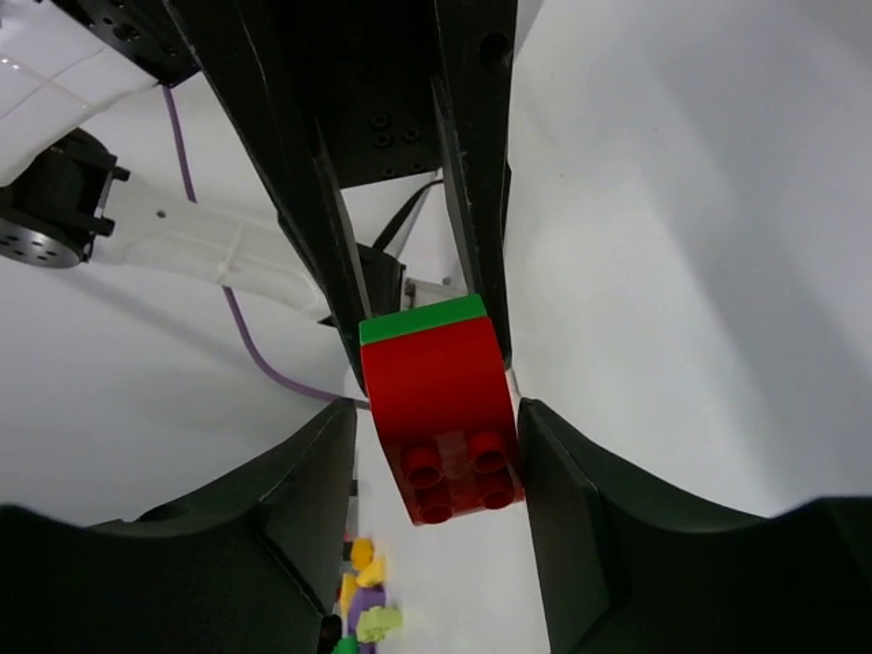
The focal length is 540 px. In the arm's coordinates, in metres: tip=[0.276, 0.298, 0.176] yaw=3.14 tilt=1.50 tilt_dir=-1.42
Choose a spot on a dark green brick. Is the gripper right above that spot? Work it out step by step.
Dark green brick: at (468, 307)
Going straight down, the gripper lands at: (857, 481)
Gap right in the picture ≈ 0.029 m (measured parallel to the ground, though from here the point appears left of the landing spot)
Gap up in the picture ≈ 0.016 m
Picture right, in the arm's axes = (cos(yaw), sin(yaw)) = (cos(3.14), sin(3.14)) = (-1.000, 0.002)
Picture up, in the arm's axes = (-sin(yaw), cos(yaw)) = (-0.002, -1.000)
Move = gap right * picture right + gap up * picture up = 0.029 * (-1.000, 0.002) + 0.016 * (-0.002, -1.000) = (-0.029, -0.016) m
New position = tip + move = (0.276, 0.298) + (-0.029, -0.016) = (0.247, 0.282) m
Length of the move = sqrt((-0.029)^2 + (-0.016)^2) = 0.033 m
Lined up (within 0.02 m)? 0.033 >= 0.02, so no
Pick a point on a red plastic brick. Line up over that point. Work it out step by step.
Red plastic brick: at (438, 387)
Going straight down, the gripper lands at: (857, 481)
Gap right in the picture ≈ 0.026 m (measured parallel to the ground, though from here the point appears left of the landing spot)
Gap up in the picture ≈ -0.006 m (measured parallel to the ground, though from here the point appears above the landing spot)
Picture right, in the arm's axes = (cos(yaw), sin(yaw)) = (cos(3.14), sin(3.14)) = (-1.000, 0.002)
Picture up, in the arm's axes = (-sin(yaw), cos(yaw)) = (-0.002, -1.000)
Move = gap right * picture right + gap up * picture up = 0.026 * (-1.000, 0.002) + (-0.006) * (-0.002, -1.000) = (-0.026, 0.006) m
New position = tip + move = (0.276, 0.298) + (-0.026, 0.006) = (0.250, 0.304) m
Length of the move = sqrt((-0.026)^2 + 0.006^2) = 0.027 m
Already lined up (within 0.02 m)? 0.027 >= 0.02, so no
